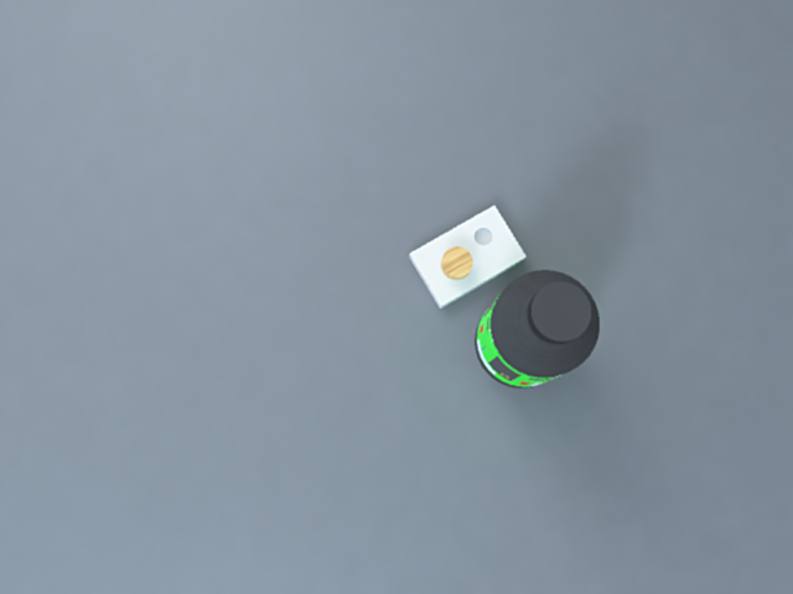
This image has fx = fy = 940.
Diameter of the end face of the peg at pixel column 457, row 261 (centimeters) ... 2
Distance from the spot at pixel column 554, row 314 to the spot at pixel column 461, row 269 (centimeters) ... 12
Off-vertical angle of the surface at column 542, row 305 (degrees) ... 90
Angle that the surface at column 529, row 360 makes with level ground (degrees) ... 58
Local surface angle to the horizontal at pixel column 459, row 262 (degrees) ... 0
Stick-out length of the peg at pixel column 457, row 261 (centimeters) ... 1
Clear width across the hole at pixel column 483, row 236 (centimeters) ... 1
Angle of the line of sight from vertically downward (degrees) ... 10
